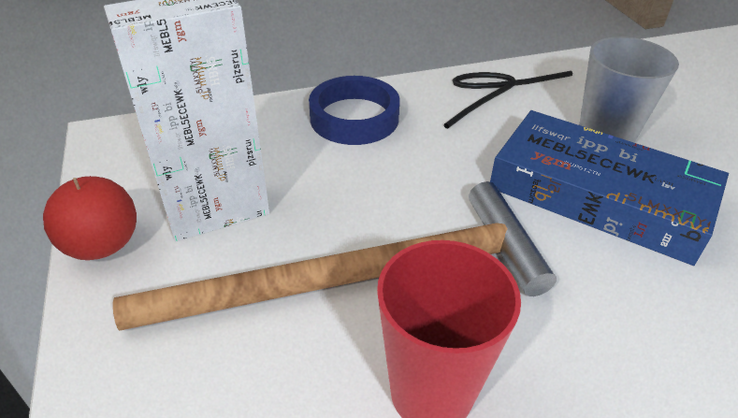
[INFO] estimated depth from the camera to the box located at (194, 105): 42.7 centimeters
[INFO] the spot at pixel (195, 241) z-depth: 50.3 centimeters
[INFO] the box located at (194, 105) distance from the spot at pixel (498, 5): 251.9 centimeters
